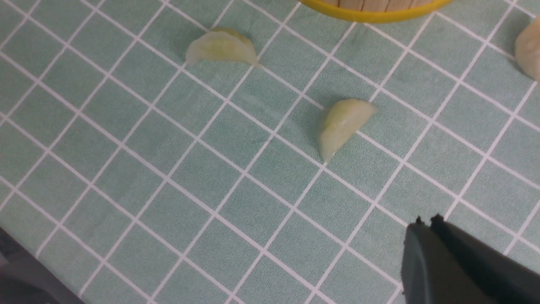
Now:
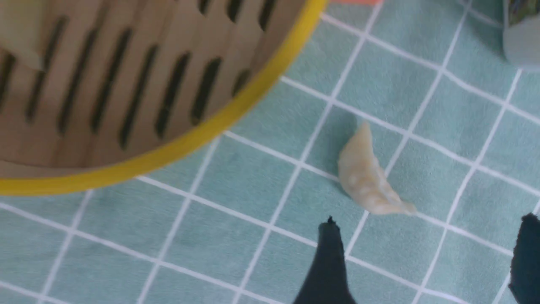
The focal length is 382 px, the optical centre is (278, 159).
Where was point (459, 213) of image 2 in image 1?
out of view
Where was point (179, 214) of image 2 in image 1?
[398, 59]
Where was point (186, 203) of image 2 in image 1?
[404, 54]
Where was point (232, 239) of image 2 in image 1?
[431, 82]
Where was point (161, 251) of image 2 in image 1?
[383, 81]
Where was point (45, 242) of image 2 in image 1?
[311, 60]
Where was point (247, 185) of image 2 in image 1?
[447, 49]
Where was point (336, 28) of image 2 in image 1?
out of view
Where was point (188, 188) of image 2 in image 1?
[407, 44]
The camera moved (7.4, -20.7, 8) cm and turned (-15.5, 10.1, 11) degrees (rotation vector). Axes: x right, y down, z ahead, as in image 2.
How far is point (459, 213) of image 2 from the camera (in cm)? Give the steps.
Same point in image 1: out of view, so can't triangulate
Depth ~ 22.8 cm
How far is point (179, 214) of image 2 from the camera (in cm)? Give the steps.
Same point in image 1: (398, 59)
Lens distortion: small
Corrected for the turn = (398, 59) rotated by (15.5, -10.1, -11) degrees = (304, -74)
Shift in y = -74 - 214 = -288 px
Pixels from centre = -74 - 159 = -233 px
Depth = (focal length * move down - pixels from centre * move ahead) / shift = (382 * (-20.7) - (-233) * 8) / (-288) = (-7907.4 - (-1864)) / (-288) = -6043.4 / (-288) = 21.0 cm
